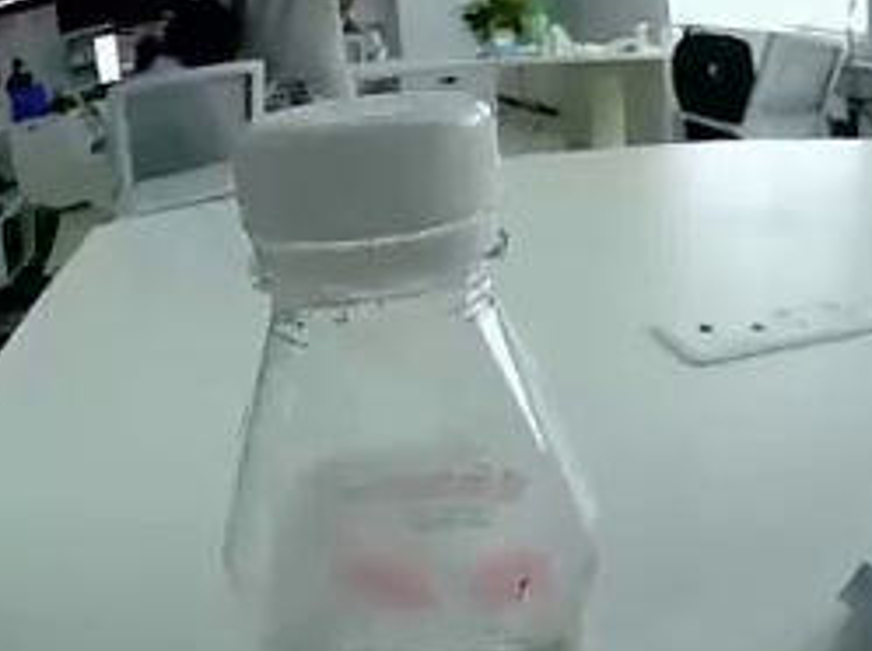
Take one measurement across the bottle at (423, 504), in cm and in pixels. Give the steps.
Real span ≈ 4.8 cm
Edge pixels: (228, 552), (568, 469)
Apparent span = √((568 - 228)² + (552 - 469)²) = 350 px
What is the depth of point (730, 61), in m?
2.094
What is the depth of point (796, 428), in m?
0.327
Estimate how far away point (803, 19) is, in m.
2.887
